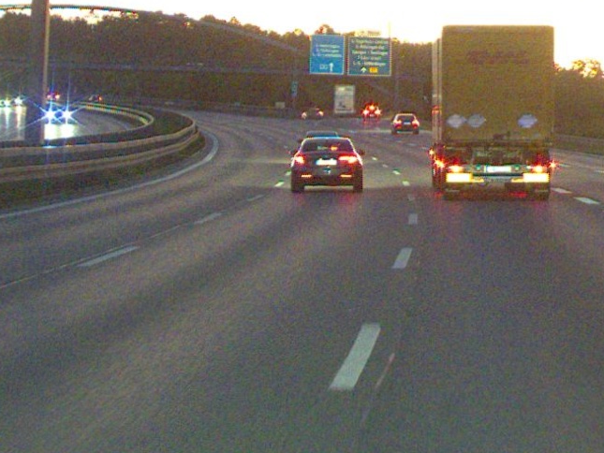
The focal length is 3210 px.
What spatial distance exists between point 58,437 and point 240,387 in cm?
307

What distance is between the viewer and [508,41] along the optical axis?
7119 centimetres

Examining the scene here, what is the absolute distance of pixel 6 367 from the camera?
2112cm

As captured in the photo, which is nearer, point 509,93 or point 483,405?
point 483,405

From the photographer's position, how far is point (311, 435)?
16.3 m

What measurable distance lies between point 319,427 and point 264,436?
517 mm

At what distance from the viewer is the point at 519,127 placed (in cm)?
7125

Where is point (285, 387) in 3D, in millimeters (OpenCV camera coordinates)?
(-99, 953, 19273)

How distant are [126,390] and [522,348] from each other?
453 cm

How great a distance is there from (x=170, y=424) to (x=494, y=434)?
1.82 meters

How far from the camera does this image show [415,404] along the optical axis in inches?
715

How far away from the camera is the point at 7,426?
16.8 metres

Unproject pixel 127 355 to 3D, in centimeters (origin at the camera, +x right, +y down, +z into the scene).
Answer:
(-119, 88, 2217)

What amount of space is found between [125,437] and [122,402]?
6.82 ft

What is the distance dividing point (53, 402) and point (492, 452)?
385 centimetres

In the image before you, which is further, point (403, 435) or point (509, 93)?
point (509, 93)

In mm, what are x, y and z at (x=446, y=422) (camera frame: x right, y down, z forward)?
(764, 1036, 17030)

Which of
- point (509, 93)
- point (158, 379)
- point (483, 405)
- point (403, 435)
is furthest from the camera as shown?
point (509, 93)

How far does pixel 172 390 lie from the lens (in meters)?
19.3

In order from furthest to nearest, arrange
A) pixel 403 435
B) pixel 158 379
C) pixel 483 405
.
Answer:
1. pixel 158 379
2. pixel 483 405
3. pixel 403 435

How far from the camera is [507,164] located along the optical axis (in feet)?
235

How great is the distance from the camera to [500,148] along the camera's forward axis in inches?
2815
